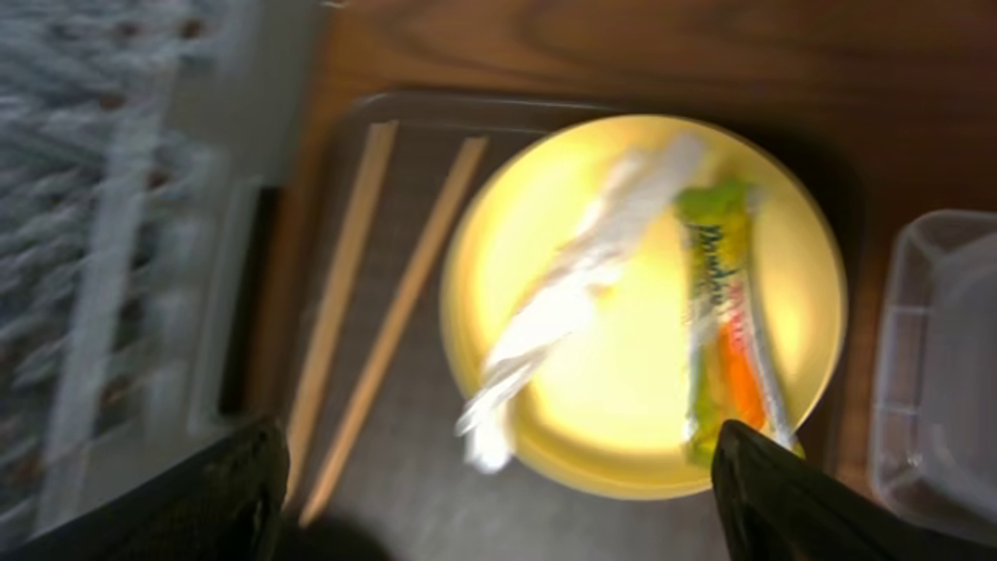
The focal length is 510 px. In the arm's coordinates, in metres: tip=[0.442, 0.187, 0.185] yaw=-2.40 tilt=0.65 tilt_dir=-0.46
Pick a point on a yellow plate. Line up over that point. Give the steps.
Yellow plate: pixel (600, 405)
Spot straight below the gripper: (585, 402)
Gap right in the image ≈ 0.007 m
Gap up in the image ≈ -0.001 m
Image right, in the arm's axes = (cos(yaw), sin(yaw)) = (cos(-2.40), sin(-2.40)) = (-0.737, -0.675)
Image up, in the arm's axes = (-sin(yaw), cos(yaw)) = (0.675, -0.737)
Move = gap right × image right + gap up × image up = 0.007 × (-0.737, -0.675) + (-0.001) × (0.675, -0.737) = (-0.006, -0.004) m
New position = tip + move = (0.442, 0.187) + (-0.006, -0.004) = (0.436, 0.183) m
Distance to move = √((-0.006)² + (-0.004)²) = 0.007 m
Lined up already (within 0.02 m)? 0.007 < 0.02, so yes
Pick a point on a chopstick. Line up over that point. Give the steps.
Chopstick: pixel (469, 156)
Spot straight below the gripper: (585, 402)
Gap right in the image ≈ -0.067 m
Gap up in the image ≈ 0.145 m
Image right, in the arm's axes = (cos(yaw), sin(yaw)) = (cos(-2.40), sin(-2.40)) = (-0.737, -0.675)
Image up, in the arm's axes = (-sin(yaw), cos(yaw)) = (0.675, -0.737)
Move = gap right × image right + gap up × image up = -0.067 × (-0.737, -0.675) + 0.145 × (0.675, -0.737) = (0.147, -0.062) m
New position = tip + move = (0.442, 0.187) + (0.147, -0.062) = (0.589, 0.125) m
Distance to move = √(0.147² + (-0.062)²) = 0.160 m
Lined up already (within 0.02 m)? 0.160 ≥ 0.02, so no
